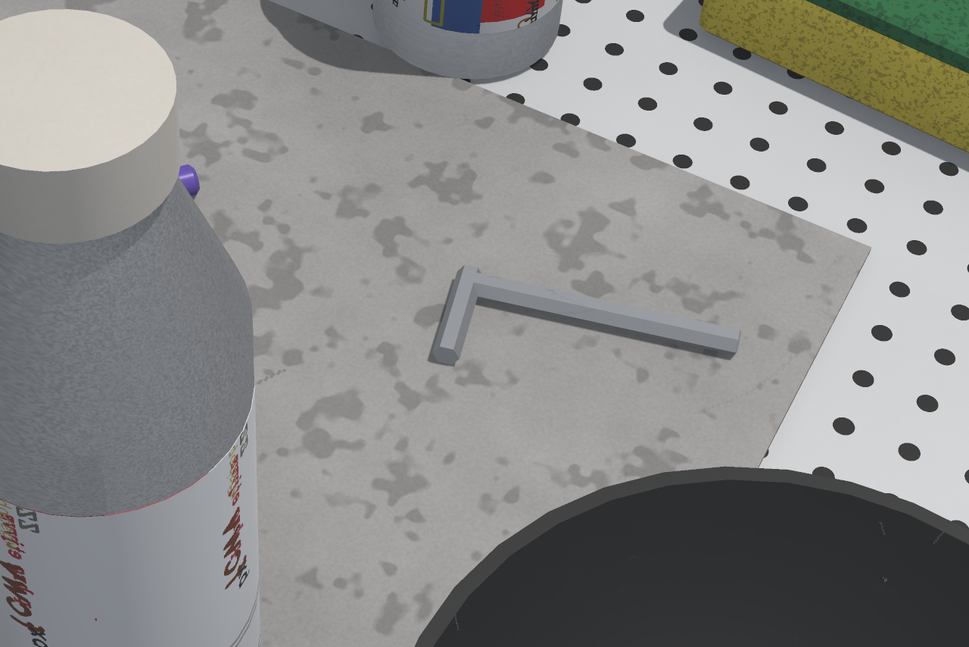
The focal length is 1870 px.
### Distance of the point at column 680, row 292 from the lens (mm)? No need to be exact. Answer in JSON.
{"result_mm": 427}

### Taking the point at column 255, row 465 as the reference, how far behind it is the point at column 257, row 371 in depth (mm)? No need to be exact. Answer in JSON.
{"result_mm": 103}

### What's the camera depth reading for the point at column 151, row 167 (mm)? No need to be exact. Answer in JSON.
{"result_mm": 236}

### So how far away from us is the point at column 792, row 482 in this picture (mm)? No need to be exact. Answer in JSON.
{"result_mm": 345}

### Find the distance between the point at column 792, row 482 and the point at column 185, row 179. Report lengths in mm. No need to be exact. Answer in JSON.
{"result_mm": 163}

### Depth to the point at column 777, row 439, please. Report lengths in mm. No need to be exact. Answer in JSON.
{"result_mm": 404}

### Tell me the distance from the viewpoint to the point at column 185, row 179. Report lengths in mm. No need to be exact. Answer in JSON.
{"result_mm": 428}

